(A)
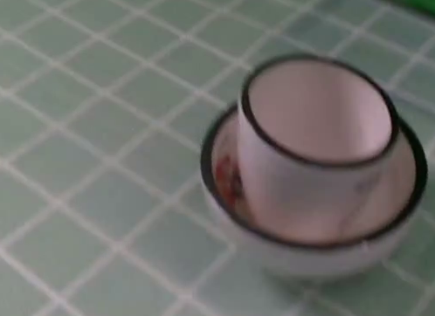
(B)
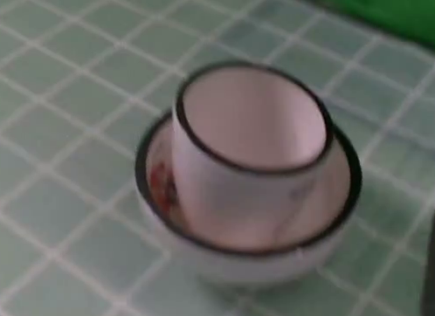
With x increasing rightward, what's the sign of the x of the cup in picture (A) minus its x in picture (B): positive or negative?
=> positive
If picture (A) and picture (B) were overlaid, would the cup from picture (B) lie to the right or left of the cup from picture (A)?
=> left
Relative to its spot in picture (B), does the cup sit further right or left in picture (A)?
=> right
